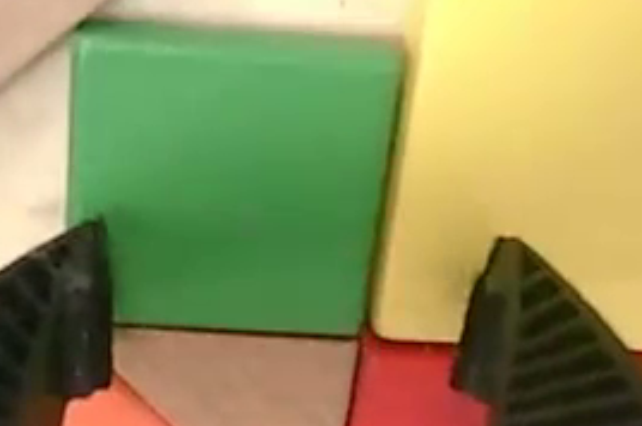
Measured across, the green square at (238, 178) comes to 3.7 centimeters.
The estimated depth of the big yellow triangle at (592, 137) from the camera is 12.7 centimeters.
